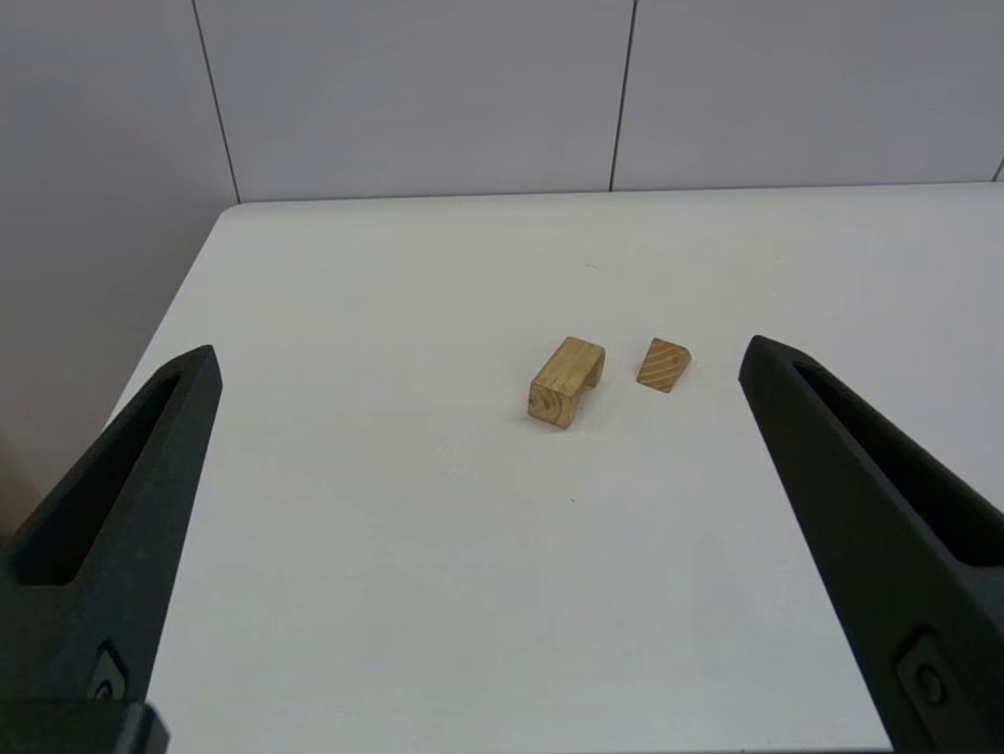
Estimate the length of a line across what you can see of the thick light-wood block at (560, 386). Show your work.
Real size ≈ 6.5 cm
Edge pixels: (539, 419), (590, 343)
Size in pixels = √((590 - 539)² + (419 - 343)²) = 92 px
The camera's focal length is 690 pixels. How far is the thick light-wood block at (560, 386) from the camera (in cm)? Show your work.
Distance from the camera = focal length · real size / size in pixels = 690 · 6.5 / 92 = 48.8 cm
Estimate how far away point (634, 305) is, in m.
0.567
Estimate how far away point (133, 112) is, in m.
0.678
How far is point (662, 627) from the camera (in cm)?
34.9
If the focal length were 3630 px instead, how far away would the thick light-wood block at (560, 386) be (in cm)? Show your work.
Distance from the camera = focal length · real size / size in pixels = 3630 · 6.5 / 92 = 256.5 cm
